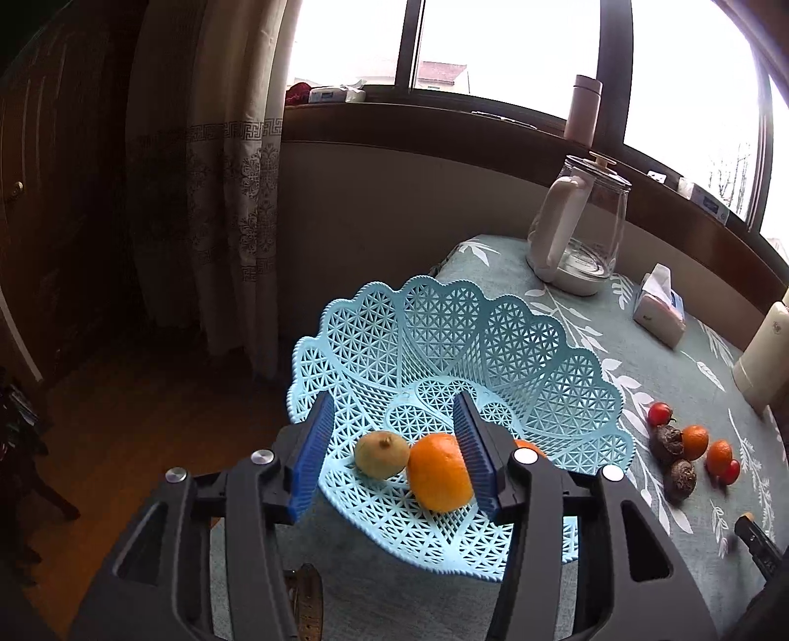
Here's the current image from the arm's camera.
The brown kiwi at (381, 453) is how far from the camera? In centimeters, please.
roughly 13.7 cm
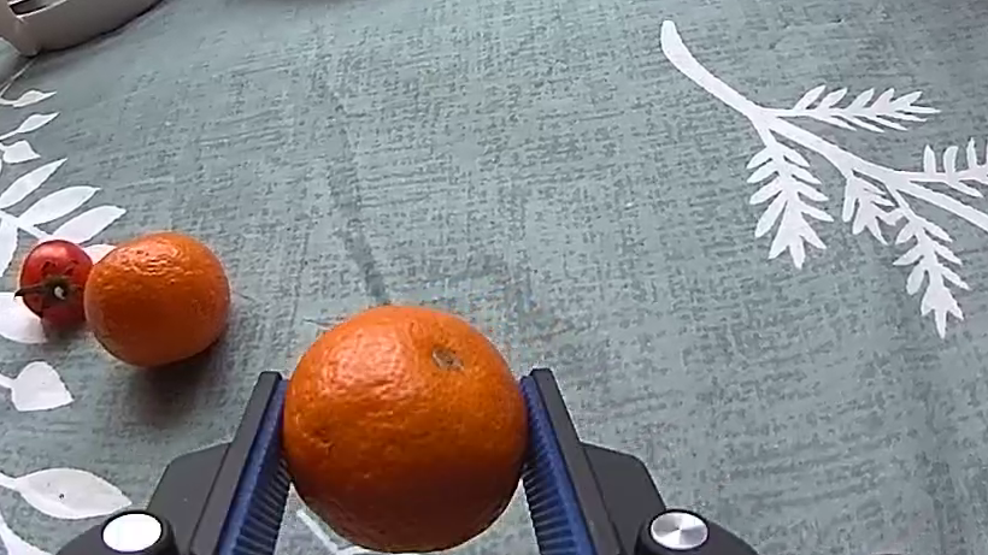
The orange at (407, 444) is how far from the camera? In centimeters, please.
roughly 9.5 cm
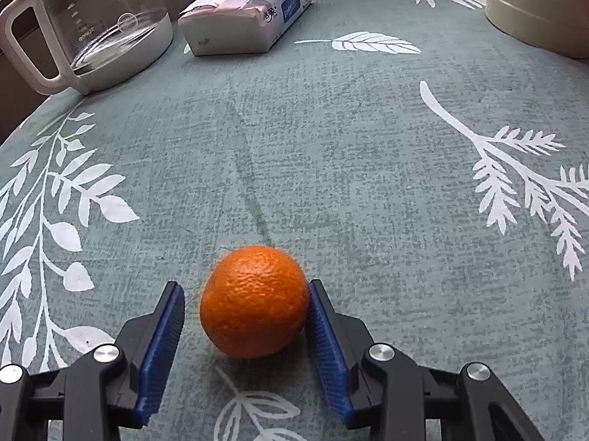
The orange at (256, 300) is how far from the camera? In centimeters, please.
roughly 10.2 cm
